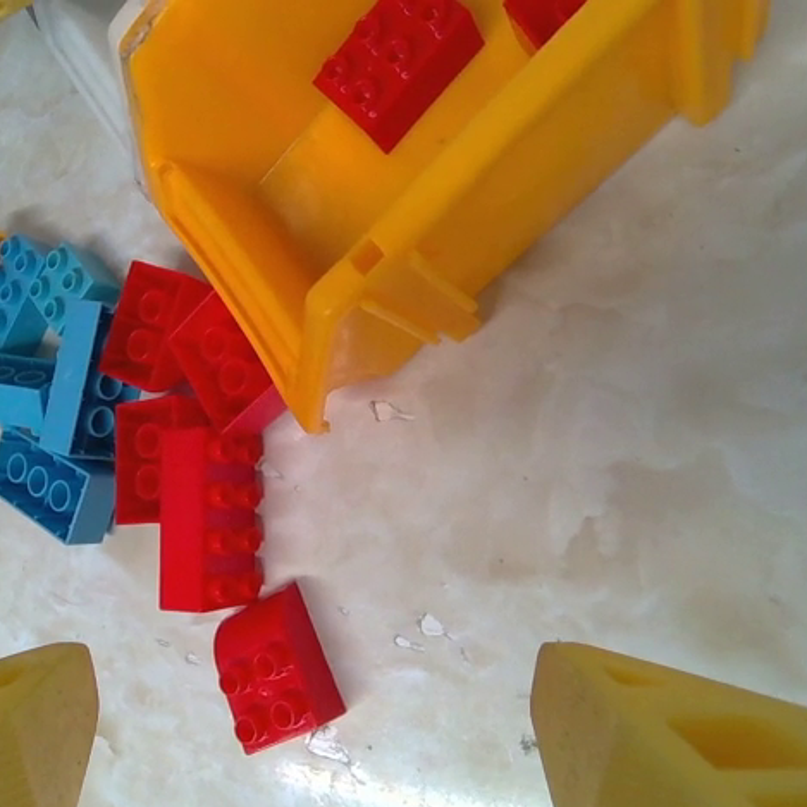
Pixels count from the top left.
In the real world, the longest dimension of the small red lego at (212, 491) is about 6.3 centimeters.
Measured across, the small red lego at (212, 491) comes to 3.6 centimeters.
From the viewpoint of this photo, the small red lego at (212, 491) is 23.4 centimeters away.
